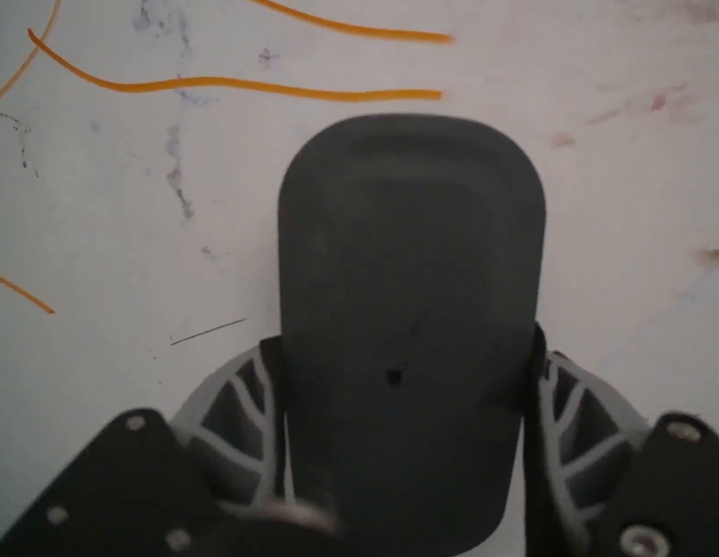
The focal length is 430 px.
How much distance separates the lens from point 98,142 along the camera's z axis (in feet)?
0.388

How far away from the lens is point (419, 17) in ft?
0.315

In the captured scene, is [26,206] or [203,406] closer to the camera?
[203,406]

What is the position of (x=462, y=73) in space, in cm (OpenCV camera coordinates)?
(2.5, -5.0, 9.9)

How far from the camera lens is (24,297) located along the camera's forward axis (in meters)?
0.140

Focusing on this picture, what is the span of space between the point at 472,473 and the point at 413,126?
0.281 feet

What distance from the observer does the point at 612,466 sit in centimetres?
7.2

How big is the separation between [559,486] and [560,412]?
0.086ft

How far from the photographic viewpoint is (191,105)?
111 mm

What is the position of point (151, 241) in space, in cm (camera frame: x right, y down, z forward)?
(-6.1, -1.0, 12.6)

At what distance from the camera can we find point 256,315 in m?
0.129

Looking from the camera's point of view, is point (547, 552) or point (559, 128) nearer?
point (547, 552)

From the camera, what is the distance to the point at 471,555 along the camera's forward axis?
0.499 ft

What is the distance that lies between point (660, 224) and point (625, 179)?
1.6 cm

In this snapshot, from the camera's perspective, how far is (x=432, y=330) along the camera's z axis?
0.096 metres

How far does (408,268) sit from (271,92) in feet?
0.192

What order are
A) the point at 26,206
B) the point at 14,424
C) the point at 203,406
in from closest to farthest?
the point at 203,406
the point at 26,206
the point at 14,424

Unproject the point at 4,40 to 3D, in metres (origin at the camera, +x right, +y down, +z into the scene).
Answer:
(-0.110, -0.069, 0.112)

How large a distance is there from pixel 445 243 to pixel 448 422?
1.75 inches

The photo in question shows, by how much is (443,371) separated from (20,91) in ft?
0.476

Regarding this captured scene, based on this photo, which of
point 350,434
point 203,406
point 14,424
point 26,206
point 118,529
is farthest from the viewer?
point 14,424

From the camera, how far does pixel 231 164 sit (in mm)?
115

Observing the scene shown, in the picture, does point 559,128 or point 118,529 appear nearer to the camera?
point 118,529
